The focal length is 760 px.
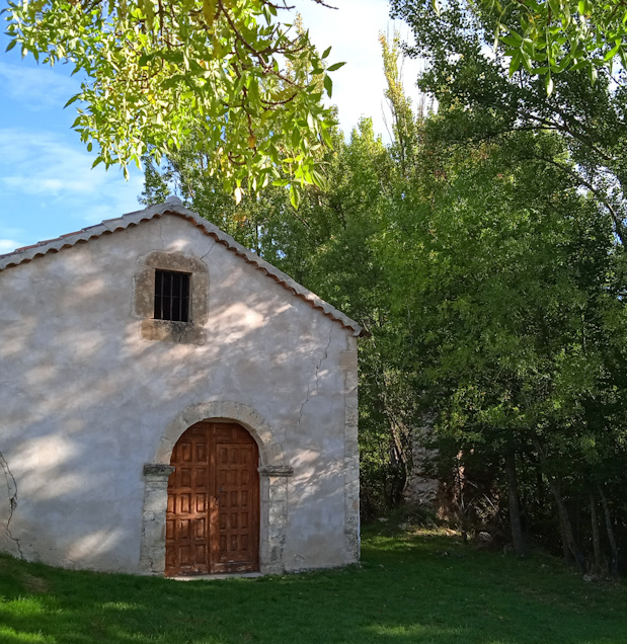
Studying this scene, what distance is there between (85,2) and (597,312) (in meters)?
9.81

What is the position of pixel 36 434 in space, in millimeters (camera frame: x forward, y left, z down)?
(10906, 3996, 1631)

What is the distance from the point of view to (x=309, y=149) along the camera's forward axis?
17.4ft

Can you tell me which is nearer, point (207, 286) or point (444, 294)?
point (207, 286)

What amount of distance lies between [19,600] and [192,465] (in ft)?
13.4

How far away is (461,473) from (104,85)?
469 inches

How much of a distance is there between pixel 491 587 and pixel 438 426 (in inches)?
131

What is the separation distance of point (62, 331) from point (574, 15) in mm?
8233

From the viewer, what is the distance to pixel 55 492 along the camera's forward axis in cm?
1092

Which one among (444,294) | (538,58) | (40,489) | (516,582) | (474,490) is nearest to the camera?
(538,58)

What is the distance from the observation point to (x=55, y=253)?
1133 centimetres

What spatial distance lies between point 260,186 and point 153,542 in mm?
7516

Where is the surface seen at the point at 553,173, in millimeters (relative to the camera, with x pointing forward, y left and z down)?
(16316, -5160, -3192)

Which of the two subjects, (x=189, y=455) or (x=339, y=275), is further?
(x=339, y=275)

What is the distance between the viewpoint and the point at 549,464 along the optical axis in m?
13.2

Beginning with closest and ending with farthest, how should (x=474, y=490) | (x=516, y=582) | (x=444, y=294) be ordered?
(x=516, y=582)
(x=444, y=294)
(x=474, y=490)

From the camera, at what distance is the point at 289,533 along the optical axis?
12592mm

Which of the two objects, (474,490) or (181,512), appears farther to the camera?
(474,490)

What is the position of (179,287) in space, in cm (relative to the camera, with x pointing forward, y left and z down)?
(1245, 221, -58)

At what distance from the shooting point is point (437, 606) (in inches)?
418

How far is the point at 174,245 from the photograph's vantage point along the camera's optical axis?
12.3m

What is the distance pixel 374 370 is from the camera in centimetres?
1856

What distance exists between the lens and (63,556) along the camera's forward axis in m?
10.8
